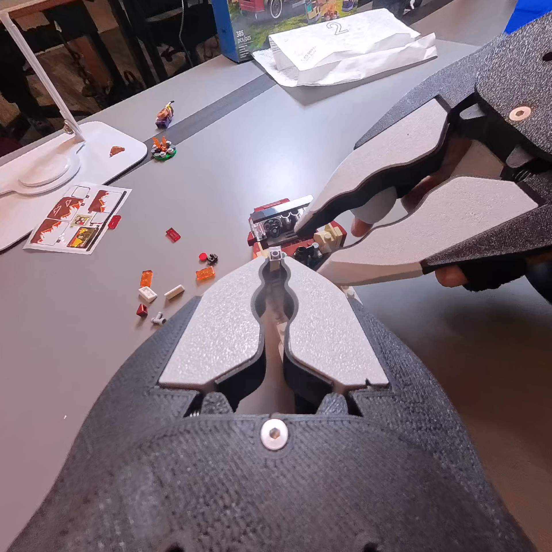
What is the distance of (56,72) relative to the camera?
2.473 meters

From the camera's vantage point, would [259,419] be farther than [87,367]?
No

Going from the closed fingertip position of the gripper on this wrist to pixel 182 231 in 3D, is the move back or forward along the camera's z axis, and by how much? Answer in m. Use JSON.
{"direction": "forward", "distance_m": 0.102}

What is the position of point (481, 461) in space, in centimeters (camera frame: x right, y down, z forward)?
(12.1, 11.0, 13.7)

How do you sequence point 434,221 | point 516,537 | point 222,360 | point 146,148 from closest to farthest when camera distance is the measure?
point 516,537 < point 222,360 < point 434,221 < point 146,148

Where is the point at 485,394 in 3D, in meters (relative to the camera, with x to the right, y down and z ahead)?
(0.138, 0.078, 0.153)

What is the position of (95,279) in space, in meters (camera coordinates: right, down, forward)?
(-0.174, 0.003, 0.224)

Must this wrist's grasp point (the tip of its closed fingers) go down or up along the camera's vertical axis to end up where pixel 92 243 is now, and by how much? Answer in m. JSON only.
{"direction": "up", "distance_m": 0.026}

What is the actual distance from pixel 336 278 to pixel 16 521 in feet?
0.787

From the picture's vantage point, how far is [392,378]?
6.5 centimetres

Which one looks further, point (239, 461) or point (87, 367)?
point (87, 367)

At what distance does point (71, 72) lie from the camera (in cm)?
244.0

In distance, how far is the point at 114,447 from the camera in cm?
5.1

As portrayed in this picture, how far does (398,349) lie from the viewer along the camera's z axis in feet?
0.243

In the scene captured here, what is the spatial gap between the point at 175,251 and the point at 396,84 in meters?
0.418

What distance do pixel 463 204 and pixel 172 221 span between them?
9.83 inches

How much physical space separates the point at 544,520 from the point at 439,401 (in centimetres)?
15.3

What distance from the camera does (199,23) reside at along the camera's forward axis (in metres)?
1.540

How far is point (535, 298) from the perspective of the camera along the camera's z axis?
0.181m

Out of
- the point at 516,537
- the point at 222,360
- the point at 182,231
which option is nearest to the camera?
the point at 516,537

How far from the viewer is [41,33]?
0.965 m

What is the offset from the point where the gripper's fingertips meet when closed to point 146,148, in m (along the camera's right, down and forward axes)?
(-0.179, -0.168, 0.178)

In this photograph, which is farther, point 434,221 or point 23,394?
point 23,394

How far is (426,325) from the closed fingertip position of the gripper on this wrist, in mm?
130

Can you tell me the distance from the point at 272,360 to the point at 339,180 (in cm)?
13.1

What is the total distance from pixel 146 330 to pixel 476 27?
898 millimetres

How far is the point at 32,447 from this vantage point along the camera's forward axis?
15.9 centimetres
